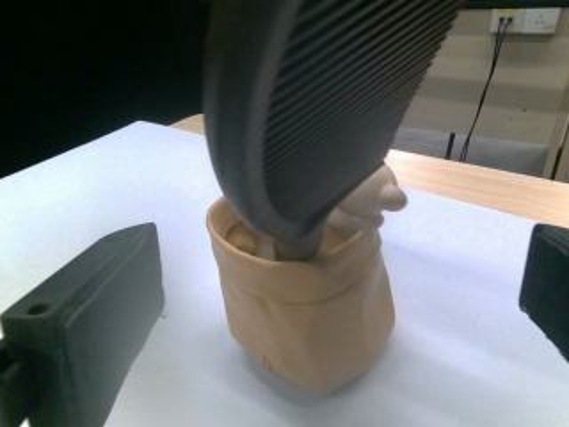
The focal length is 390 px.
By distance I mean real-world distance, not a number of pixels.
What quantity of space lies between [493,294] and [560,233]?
14.6 cm

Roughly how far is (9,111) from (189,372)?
1.075m

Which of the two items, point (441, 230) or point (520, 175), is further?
point (520, 175)

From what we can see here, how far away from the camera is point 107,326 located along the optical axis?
7.1 centimetres

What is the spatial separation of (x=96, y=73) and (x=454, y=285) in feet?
4.123

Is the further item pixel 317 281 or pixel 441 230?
pixel 441 230

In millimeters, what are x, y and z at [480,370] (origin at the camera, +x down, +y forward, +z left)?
(74, 176, -92)

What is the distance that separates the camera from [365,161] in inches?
4.19

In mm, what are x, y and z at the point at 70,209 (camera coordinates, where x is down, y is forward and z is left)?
(-4, 367, 197)

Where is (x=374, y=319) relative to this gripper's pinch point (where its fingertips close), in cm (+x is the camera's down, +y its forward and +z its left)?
(4.1, 5.7, -2.5)

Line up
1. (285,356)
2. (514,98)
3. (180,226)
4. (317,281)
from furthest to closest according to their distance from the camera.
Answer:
(514,98) > (180,226) > (285,356) > (317,281)

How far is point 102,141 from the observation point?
509mm

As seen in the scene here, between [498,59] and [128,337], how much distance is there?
54.54 inches

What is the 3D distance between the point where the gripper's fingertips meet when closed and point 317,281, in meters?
0.037

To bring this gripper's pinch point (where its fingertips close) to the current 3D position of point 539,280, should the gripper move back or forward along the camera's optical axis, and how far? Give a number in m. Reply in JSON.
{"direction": "back", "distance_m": 0.026}

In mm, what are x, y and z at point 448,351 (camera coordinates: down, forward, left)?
(68, 187, -82)

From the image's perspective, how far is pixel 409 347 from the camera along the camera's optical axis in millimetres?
192

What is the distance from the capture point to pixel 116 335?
73 millimetres

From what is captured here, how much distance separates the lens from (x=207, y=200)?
1.134 ft

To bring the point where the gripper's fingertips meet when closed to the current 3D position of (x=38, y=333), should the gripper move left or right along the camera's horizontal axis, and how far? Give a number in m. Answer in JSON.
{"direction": "left", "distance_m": 0.050}

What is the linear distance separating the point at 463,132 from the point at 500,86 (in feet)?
0.642

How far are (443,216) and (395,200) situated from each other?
15.7 centimetres

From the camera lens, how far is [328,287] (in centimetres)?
14.6

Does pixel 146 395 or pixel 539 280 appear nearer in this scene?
pixel 539 280

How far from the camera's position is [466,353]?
0.605 feet

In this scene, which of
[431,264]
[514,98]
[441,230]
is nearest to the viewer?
[431,264]

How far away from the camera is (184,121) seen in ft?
1.963
